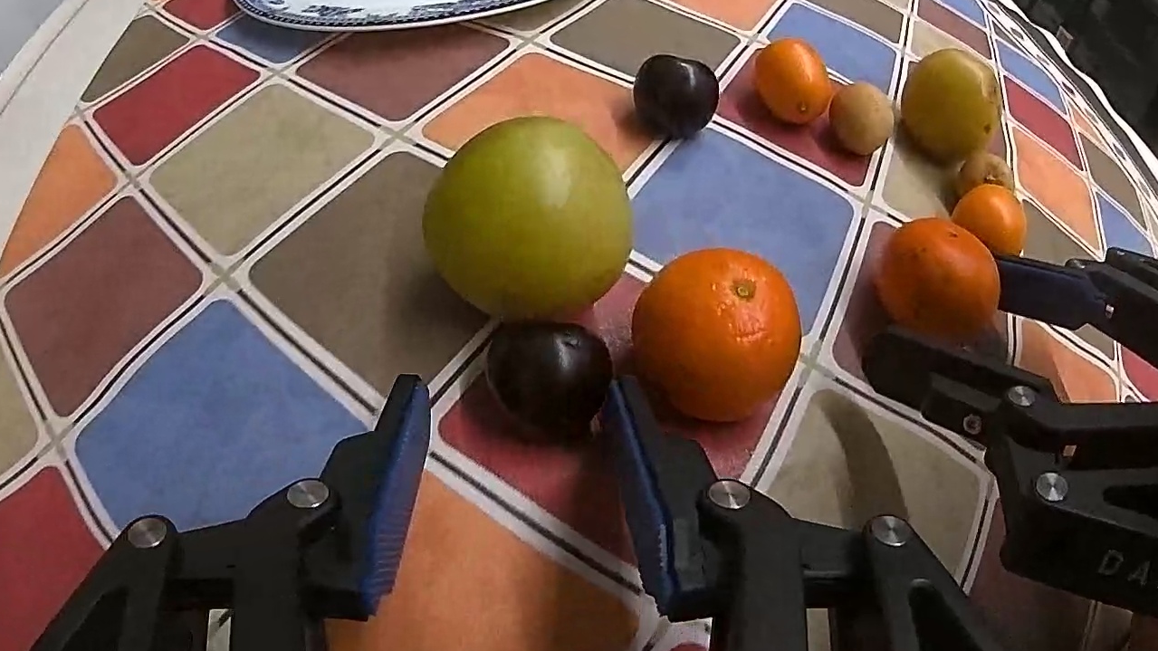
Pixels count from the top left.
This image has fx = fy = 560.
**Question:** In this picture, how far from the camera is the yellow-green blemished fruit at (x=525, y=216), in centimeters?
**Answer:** ~10.9 centimeters.

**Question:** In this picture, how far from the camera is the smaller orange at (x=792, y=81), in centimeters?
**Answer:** ~17.8 centimeters.

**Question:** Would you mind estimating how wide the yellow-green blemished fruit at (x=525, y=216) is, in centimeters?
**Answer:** ~4.3 centimeters.

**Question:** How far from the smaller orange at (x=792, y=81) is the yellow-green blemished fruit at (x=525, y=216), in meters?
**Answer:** ~0.132 meters.

